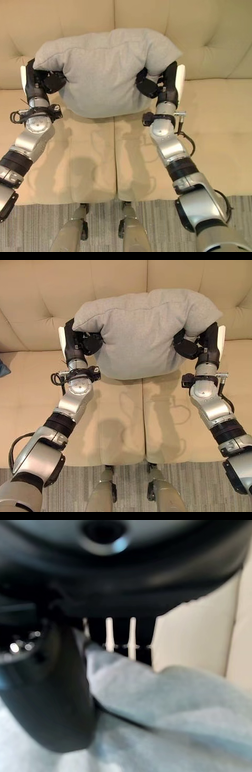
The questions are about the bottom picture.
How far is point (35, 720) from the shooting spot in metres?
0.07

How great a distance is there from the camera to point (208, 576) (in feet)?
0.19

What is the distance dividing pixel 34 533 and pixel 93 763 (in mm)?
115

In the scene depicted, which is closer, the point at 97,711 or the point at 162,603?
the point at 162,603

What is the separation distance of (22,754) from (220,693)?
131 mm

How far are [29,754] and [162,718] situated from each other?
85 millimetres

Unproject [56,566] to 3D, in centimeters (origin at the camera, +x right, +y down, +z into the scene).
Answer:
(-2.1, -2.4, 4.8)

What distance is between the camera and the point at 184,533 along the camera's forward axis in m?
0.04

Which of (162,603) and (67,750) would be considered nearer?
(162,603)

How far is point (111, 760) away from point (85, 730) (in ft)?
0.09

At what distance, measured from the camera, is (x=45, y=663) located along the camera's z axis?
0.06 metres

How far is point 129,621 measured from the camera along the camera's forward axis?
10.6cm

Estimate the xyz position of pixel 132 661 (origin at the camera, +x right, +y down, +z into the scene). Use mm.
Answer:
(4, 11, 108)

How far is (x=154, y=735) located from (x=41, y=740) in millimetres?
64

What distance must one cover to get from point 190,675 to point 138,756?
2.37 inches

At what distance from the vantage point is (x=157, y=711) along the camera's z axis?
98 mm

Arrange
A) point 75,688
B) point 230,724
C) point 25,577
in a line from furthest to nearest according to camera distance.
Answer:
point 230,724 → point 75,688 → point 25,577

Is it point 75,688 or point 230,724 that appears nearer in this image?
point 75,688

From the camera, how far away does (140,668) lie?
0.10 m

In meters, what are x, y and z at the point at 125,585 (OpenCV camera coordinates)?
(0.000, -0.021, 0.055)

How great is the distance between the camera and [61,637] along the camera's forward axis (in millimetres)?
65

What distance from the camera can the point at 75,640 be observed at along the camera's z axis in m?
0.07

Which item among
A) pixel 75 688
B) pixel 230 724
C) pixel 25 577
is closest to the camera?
pixel 25 577
